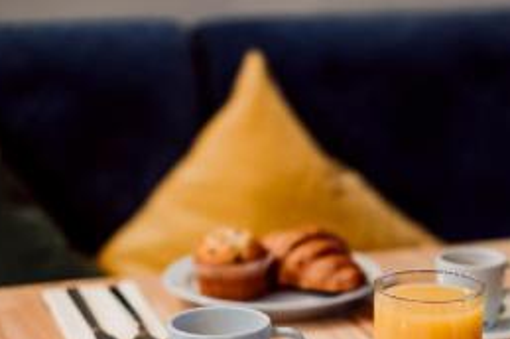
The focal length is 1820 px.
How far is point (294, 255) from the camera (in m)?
1.609
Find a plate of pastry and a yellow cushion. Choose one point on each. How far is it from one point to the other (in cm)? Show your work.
Plate of pastry: at (274, 272), depth ≈ 161.9 cm
Yellow cushion: at (253, 186), depth ≈ 208.0 cm
Gap in the image plane ≈ 12.2 cm
Depth gap = 208.0 − 161.9 = 46.1 cm
Total distance = √(gap in the image plane² + depth gap²) = √(12.2² + 46.1²) = 47.7 cm
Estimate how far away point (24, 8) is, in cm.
221.2
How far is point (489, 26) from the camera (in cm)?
226.8
